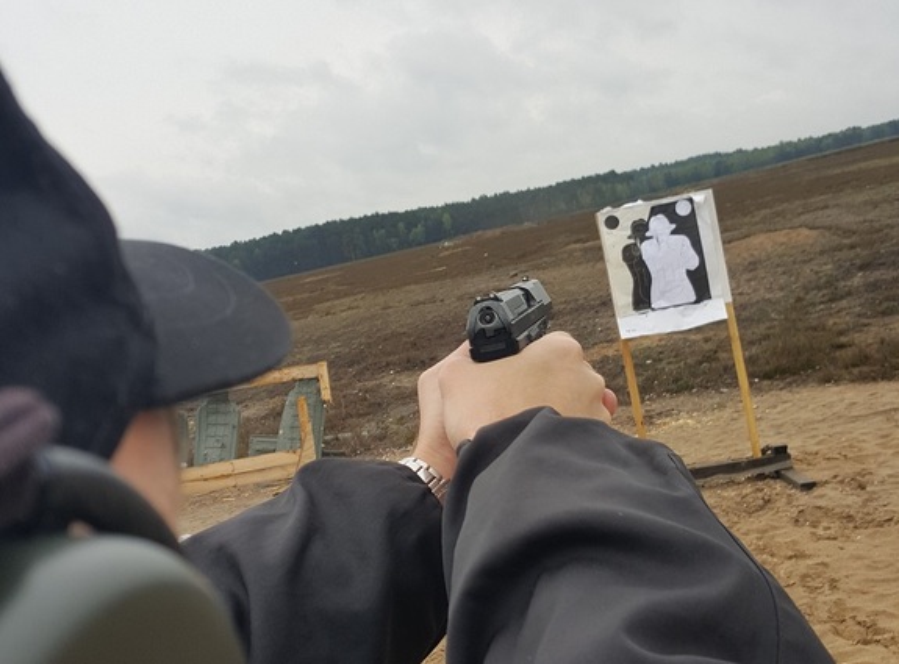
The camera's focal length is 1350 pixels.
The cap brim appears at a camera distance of 885 millimeters.
